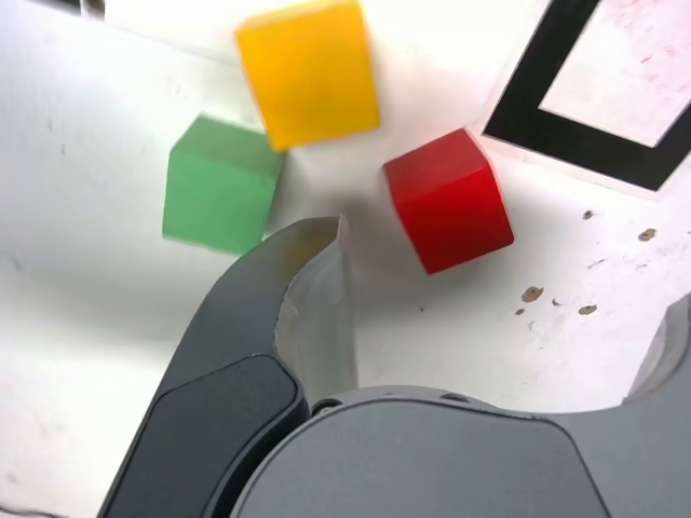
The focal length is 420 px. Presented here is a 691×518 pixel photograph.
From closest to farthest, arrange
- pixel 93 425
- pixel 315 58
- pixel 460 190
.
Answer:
pixel 315 58
pixel 460 190
pixel 93 425

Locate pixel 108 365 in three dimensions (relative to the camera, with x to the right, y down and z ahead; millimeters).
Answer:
(-155, 70, 277)

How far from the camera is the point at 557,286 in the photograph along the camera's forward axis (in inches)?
9.47

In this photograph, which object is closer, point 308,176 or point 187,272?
point 308,176

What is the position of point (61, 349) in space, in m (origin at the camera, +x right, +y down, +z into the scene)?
(-0.181, 0.058, 0.268)

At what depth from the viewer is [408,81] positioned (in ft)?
0.571

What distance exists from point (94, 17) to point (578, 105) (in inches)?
7.83

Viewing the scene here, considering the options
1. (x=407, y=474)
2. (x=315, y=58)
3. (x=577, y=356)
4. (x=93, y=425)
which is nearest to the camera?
(x=407, y=474)

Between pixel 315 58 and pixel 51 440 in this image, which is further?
pixel 51 440

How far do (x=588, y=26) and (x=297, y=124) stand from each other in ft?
0.398

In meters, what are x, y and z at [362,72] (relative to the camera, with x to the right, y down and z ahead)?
(0.006, -0.060, 0.135)

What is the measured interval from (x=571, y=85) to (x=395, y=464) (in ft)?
0.594

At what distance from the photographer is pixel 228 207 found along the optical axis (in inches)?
6.45

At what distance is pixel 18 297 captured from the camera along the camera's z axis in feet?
0.794

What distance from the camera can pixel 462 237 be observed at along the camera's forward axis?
6.70 inches

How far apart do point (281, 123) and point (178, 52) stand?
61mm

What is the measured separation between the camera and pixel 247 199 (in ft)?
0.531

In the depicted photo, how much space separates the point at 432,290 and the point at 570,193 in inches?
3.40

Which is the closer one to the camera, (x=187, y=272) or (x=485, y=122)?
(x=485, y=122)

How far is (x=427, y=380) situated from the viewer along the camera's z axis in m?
0.288

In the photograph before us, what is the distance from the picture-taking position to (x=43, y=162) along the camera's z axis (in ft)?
0.634

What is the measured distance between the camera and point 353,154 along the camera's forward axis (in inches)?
7.59

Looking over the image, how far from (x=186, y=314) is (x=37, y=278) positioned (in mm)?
83
